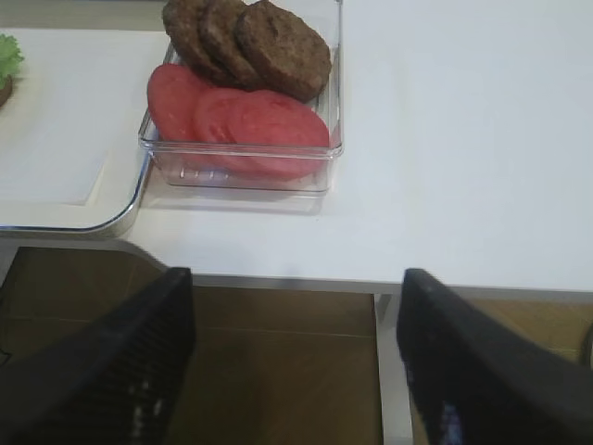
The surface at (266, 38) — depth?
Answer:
35.1 cm
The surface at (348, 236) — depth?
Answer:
31.1 cm
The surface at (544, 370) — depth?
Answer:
7.0 cm
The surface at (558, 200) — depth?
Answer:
33.3 cm
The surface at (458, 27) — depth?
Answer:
45.4 cm
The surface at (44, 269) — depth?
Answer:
116.9 cm
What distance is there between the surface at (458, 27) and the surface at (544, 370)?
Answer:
45.2 cm
